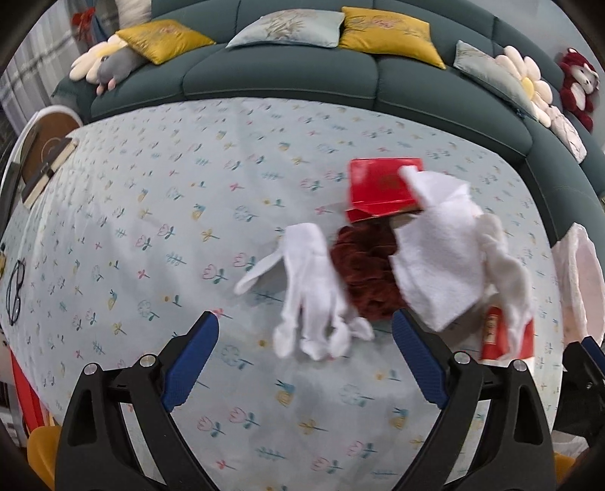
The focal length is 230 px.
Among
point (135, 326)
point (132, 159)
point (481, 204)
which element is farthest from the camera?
point (132, 159)

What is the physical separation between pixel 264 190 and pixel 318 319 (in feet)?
0.470

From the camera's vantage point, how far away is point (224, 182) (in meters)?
0.243

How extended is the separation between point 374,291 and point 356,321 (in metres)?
0.026

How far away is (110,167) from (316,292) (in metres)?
0.379

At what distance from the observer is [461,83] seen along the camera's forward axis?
0.549 meters

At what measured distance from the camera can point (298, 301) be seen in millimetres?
164

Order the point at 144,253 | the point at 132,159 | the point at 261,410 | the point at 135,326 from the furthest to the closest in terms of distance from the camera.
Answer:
the point at 132,159, the point at 144,253, the point at 135,326, the point at 261,410

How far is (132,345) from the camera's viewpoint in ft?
0.510

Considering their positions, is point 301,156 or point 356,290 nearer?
point 356,290

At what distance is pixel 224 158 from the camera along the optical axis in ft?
0.861

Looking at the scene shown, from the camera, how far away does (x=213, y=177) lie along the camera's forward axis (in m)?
0.247

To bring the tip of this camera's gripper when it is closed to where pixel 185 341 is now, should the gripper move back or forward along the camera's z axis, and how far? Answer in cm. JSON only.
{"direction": "back", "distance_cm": 4.9}

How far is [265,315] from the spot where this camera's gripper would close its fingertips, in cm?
6.0

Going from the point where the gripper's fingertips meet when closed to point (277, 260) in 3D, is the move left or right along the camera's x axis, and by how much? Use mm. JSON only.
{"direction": "left", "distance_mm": 20}

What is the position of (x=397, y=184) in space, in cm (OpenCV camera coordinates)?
(9.0, -5.9, 20.6)

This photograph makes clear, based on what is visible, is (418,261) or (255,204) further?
(255,204)

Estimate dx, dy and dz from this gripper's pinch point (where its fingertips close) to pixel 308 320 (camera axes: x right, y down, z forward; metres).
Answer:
(0.004, 0.020, 0.033)

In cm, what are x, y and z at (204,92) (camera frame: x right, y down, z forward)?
(-35.0, -54.2, 64.2)

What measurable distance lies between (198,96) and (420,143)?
76.7 centimetres

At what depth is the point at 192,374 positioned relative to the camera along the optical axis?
0.251 ft

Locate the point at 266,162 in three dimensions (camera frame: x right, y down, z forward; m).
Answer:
(-0.043, -0.096, 0.258)

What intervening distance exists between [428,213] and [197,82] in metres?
0.865

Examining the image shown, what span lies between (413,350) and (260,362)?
118mm

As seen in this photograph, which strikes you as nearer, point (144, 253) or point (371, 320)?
point (371, 320)

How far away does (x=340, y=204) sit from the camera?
23.1 cm

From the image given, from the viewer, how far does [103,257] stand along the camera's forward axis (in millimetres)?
195
